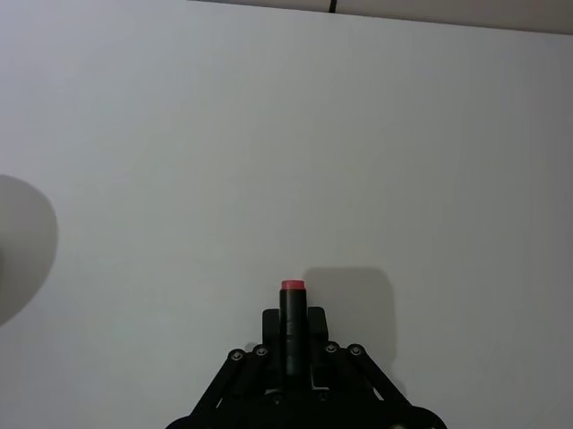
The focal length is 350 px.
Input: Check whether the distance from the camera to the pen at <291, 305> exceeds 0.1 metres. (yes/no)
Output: Yes
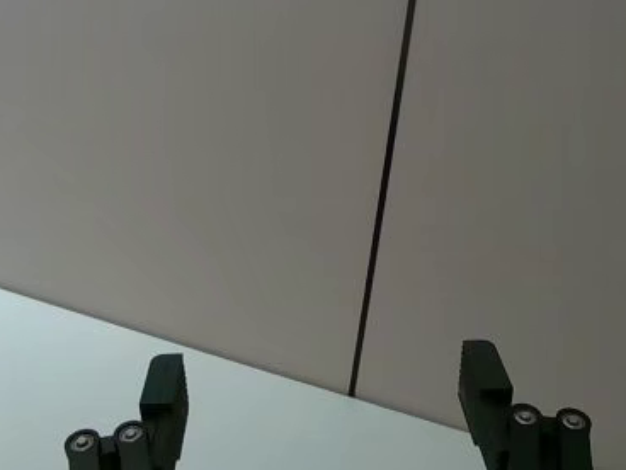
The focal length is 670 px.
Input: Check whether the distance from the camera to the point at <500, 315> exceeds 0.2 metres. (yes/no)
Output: Yes
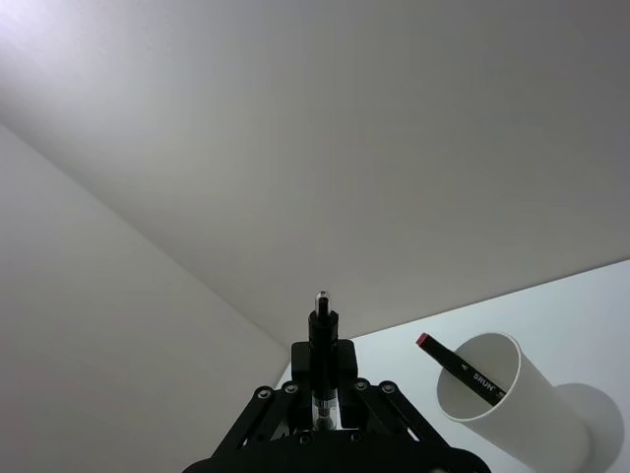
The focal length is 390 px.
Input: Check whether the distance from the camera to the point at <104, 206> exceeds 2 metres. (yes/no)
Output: No
